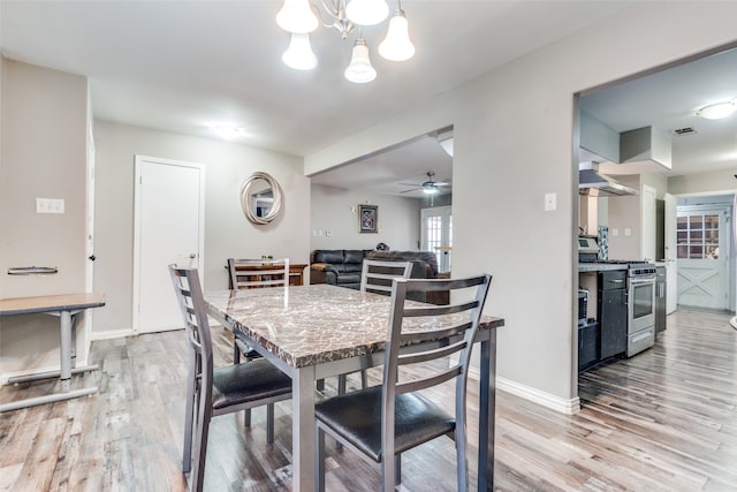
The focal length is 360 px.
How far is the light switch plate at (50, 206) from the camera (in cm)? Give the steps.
Edges: (35, 205), (64, 206)
True span: about 22.5 cm
Span in pixels = sqrt((64 - 35)^2 + (206 - 205)^2) = 29 px
Depth = focal length * true span / span in pixels = 360 * 22.5 / 29 = 279.3 cm
